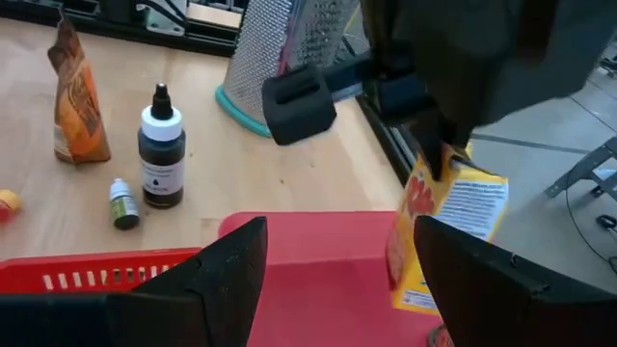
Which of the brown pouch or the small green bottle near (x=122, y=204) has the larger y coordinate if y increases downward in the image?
the small green bottle
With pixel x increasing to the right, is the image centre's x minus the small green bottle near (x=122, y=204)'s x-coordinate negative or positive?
positive
